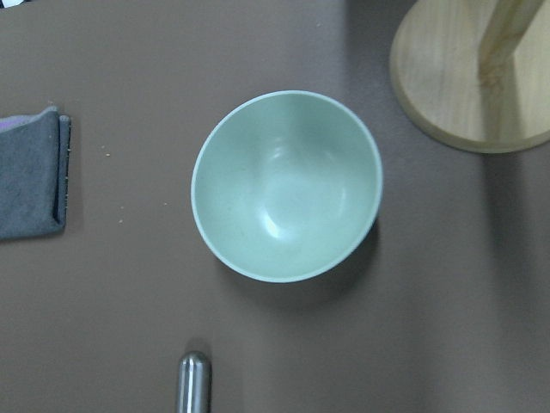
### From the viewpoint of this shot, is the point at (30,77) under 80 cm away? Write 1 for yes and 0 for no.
1

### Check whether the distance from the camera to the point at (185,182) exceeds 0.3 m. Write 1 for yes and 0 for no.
1

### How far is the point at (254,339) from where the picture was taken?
About 31.6 cm.

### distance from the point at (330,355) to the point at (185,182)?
About 18.9 cm.

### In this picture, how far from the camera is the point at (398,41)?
About 31.8 cm.

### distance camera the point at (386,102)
About 32.2 cm.

